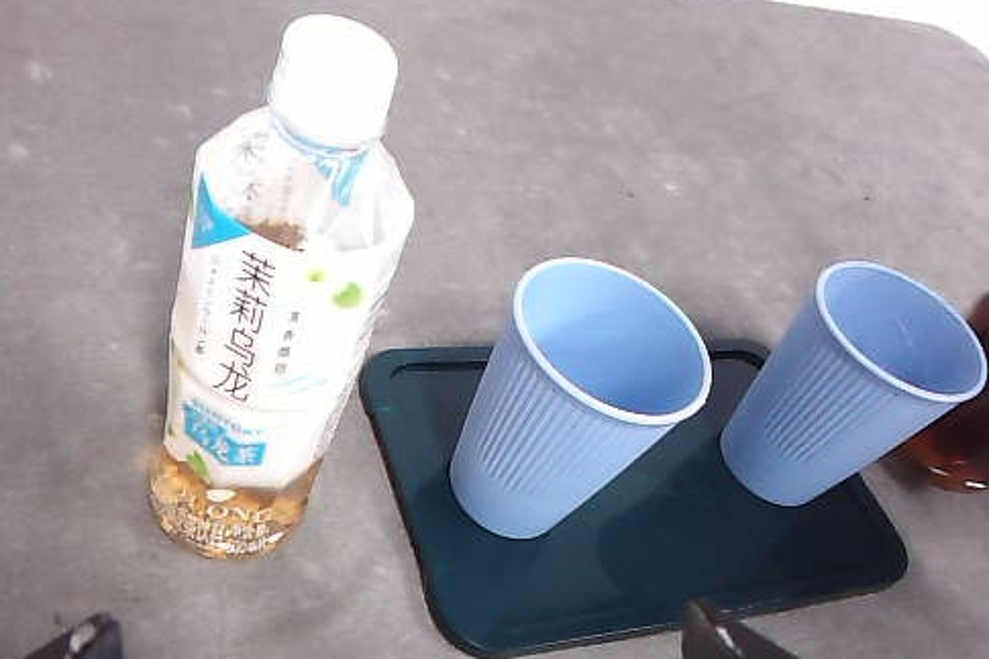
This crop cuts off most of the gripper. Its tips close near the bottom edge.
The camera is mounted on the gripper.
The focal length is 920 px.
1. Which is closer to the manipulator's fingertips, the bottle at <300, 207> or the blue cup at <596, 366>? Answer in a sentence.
Of the bottle at <300, 207> and the blue cup at <596, 366>, the fingers are closer to the bottle.
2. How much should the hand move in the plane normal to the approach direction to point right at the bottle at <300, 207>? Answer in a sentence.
The alignment correction needed for the bottle at <300, 207> in the gripper's frame is 0.028 m to the left and 0.037 m up.
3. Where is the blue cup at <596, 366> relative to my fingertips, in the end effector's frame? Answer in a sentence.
Measured from the fingertips in the end effector's frame, the blue cup at <596, 366> lies 0.082 m to the right, 0.051 m down and 0.279 m forward.
